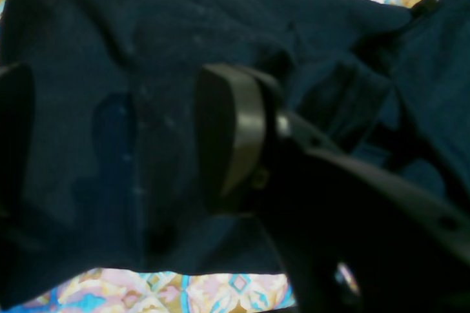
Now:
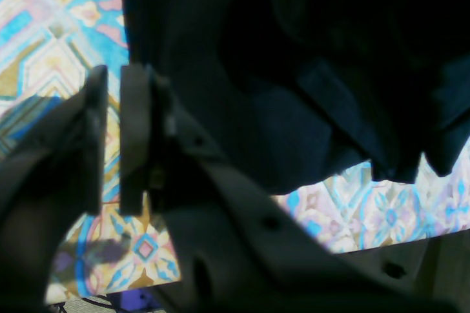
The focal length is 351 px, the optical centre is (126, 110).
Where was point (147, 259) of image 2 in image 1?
[241, 292]
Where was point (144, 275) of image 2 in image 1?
[239, 306]
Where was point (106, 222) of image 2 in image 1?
hidden
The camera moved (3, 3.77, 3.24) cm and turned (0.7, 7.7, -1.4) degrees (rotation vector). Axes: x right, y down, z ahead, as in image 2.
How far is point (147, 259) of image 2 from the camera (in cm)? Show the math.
Match in image 1: (241, 292)
Lens distortion: small
Corrected for the turn = (241, 292) rotated by (-0.7, -7.7, 1.4) degrees = (187, 293)
Parallax in x = 187 − 147 = 40 px
Pixels from centre = 187 − 126 = 61 px
Depth = (focal length × move right − pixels from centre × move ahead) ÷ parallax = (351 × 3 − 61 × 3.24) ÷ 40 = (1053 − 197.64) ÷ 40 = 855.36 ÷ 40 = 21.4 cm
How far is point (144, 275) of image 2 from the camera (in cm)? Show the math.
Match in image 1: (239, 306)
Lens distortion: small
Corrected for the turn = (239, 306) rotated by (-0.7, -7.7, 1.4) degrees = (185, 307)
Parallax in x = 185 − 144 = 41 px
Pixels from centre = 185 − 126 = 59 px
Depth = (focal length × move right − pixels from centre × move ahead) ÷ parallax = (351 × 3 − 59 × 3.24) ÷ 41 = (1053 − 191.16) ÷ 41 = 861.84 ÷ 41 = 21.0 cm
